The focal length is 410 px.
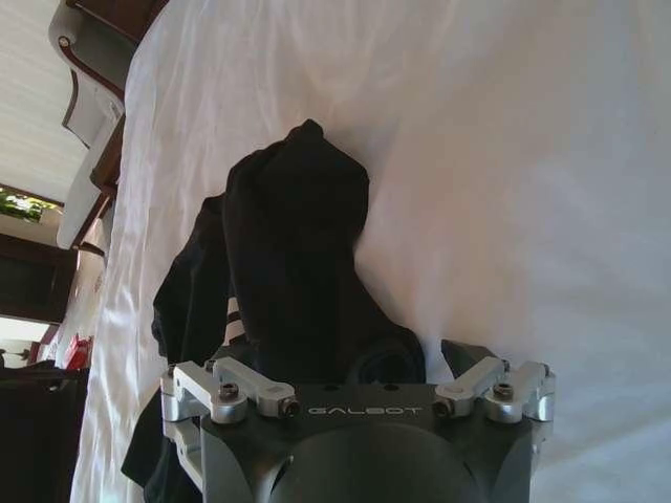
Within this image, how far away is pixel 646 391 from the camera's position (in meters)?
0.16

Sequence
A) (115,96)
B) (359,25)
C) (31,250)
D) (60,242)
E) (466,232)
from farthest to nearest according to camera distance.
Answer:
(31,250) → (60,242) → (115,96) → (359,25) → (466,232)

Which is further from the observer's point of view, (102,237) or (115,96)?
(102,237)

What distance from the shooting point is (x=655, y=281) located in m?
0.17

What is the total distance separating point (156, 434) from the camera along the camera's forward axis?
0.43 metres

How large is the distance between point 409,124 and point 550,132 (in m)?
0.11

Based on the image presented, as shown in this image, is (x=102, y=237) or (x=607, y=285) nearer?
(x=607, y=285)

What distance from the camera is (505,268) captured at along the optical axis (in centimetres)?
21.5

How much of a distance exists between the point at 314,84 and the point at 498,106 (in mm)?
235

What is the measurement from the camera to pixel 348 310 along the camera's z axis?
0.885 ft

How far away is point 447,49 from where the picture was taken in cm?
29.4

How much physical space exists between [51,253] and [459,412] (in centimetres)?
547.6

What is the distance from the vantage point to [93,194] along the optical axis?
3170mm

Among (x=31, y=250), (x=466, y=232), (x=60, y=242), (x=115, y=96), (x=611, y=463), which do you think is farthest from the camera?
(x=31, y=250)

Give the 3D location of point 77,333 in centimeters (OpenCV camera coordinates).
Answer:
(-232.3, 72.6, 374.6)

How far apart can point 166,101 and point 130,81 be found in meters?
0.57

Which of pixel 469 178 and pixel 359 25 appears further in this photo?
pixel 359 25

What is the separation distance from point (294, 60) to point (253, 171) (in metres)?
0.20

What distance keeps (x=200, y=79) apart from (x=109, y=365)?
50.7 centimetres

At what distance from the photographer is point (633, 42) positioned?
0.20 meters

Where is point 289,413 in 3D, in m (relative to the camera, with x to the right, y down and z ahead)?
(-0.012, 0.048, 0.124)

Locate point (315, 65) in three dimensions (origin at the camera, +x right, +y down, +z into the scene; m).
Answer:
(-0.016, -0.201, 0.434)

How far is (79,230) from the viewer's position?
3.43 metres
